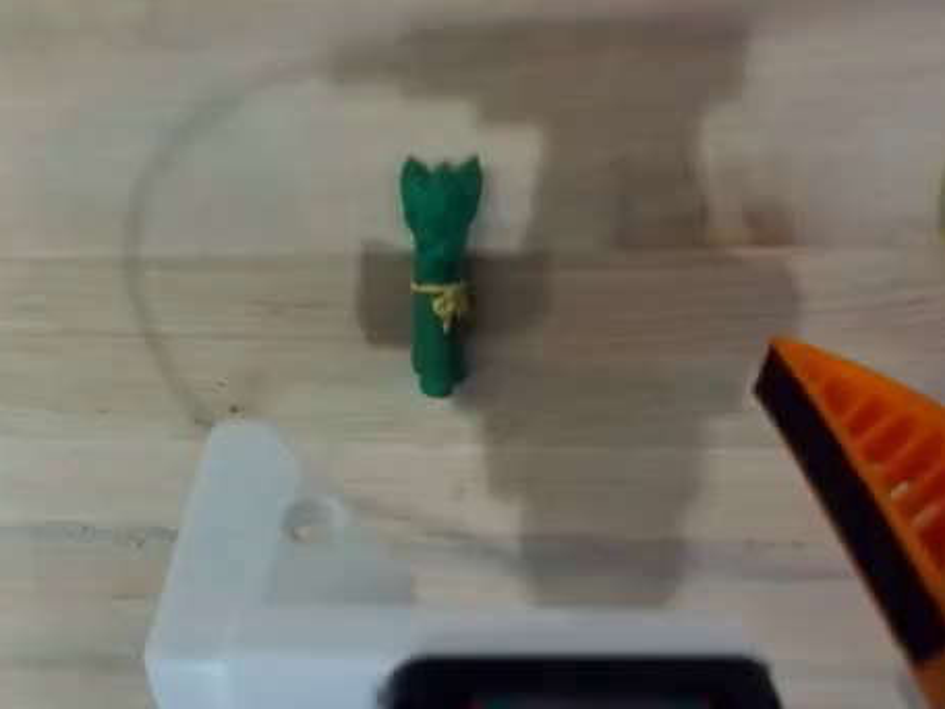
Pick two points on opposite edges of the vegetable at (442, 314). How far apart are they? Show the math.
Actual span: about 9.8 cm
Edge pixels: (442, 162), (442, 396)
Apparent span = 396 - 162 = 234 px
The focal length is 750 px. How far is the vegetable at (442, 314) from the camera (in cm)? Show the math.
Distance = focal length * actual span / apparent span = 750 * 9.8 / 234 = 31.4 cm
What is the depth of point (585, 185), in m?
0.33
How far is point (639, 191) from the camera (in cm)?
32.3
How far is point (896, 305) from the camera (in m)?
0.32
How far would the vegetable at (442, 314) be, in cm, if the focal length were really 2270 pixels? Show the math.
Distance = focal length * actual span / apparent span = 2270 * 9.8 / 234 = 95.1 cm
